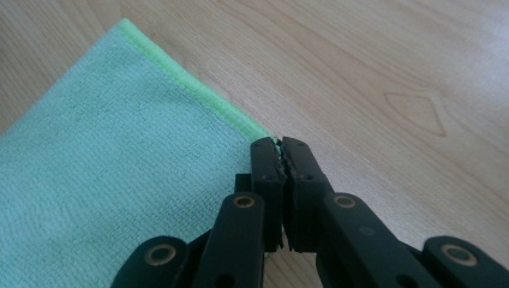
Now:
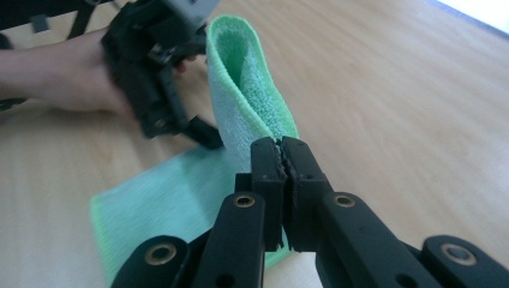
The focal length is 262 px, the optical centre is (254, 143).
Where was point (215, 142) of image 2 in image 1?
moved
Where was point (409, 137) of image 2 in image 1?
[324, 121]
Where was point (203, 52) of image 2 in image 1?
out of view
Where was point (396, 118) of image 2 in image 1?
[298, 78]
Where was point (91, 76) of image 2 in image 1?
out of view
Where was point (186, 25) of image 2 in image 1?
moved
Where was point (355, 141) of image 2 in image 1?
[211, 158]
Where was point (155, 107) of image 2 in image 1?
moved
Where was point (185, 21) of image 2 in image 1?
moved
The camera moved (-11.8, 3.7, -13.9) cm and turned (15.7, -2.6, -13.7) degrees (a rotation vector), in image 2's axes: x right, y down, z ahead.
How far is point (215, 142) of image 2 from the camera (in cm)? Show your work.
In image 1: it moved, so can't triangulate
Depth ≈ 22.9 cm
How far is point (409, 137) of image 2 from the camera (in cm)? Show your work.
In image 1: (324, 121)
Lens distortion: small
With the camera's turn undone = (324, 121) rotated by (-15.7, 2.6, 13.7) degrees = (333, 213)
Shift in x = 333 - 409 = -76 px
Pixels from centre = 333 - 254 = 79 px
Depth = (focal length * move right - pixels from centre * move ahead) / shift = (262 * (-11.8) - 79 * (-13.9)) / (-76) = (-3091.6 - (-1098.1)) / (-76) = -1993.5 / (-76) = 26.2 cm
